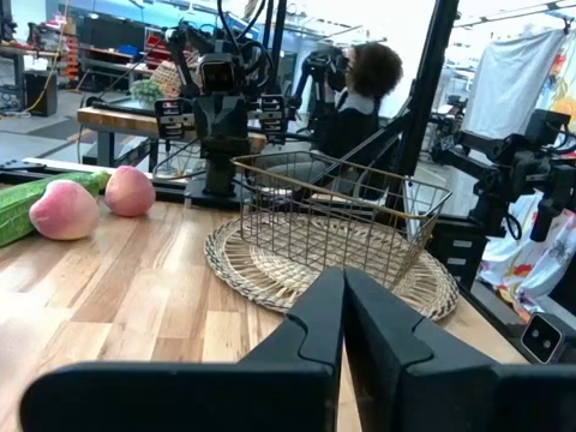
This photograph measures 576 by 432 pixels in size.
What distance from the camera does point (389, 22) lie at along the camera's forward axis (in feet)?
16.14

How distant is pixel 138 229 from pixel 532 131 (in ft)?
2.74

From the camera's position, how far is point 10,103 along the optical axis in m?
5.11

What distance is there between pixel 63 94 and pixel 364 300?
21.297 ft

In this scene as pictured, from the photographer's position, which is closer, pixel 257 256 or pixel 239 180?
pixel 257 256

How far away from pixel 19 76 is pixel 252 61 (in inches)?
221.18

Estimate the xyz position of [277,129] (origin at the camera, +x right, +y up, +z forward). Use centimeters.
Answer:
(-1.5, 13.5, 60.5)

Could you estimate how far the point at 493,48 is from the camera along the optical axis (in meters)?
2.92

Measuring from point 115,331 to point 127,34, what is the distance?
5.50m

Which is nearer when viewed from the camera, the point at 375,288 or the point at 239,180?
the point at 375,288

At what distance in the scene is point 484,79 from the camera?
9.726 ft

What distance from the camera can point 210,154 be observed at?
733 millimetres

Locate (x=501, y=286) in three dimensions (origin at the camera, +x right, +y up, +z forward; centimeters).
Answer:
(148.9, -49.0, 260.7)

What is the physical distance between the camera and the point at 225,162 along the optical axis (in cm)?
73.8

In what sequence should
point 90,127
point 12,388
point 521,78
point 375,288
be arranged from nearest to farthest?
1. point 375,288
2. point 12,388
3. point 90,127
4. point 521,78

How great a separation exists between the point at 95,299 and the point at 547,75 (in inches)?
114.26

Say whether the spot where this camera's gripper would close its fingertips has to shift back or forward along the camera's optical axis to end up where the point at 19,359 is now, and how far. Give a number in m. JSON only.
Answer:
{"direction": "forward", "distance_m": 0.217}

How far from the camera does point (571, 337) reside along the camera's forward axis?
0.46m

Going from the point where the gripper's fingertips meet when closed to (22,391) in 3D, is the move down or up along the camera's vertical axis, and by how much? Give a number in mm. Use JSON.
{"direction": "down", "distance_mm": 109}

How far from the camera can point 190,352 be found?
36.3 centimetres

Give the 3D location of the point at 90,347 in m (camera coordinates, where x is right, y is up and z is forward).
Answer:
(-0.173, -0.116, 0.350)

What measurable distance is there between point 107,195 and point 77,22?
17.571 ft

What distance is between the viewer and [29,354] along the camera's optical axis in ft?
1.09

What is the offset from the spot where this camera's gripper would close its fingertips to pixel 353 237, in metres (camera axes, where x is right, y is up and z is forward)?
(0.103, -0.018, 0.594)

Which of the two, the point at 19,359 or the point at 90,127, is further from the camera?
the point at 90,127

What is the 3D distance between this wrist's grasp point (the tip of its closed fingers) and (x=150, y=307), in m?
0.36

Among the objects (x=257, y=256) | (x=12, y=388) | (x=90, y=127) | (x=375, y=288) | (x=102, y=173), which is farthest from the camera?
(x=90, y=127)
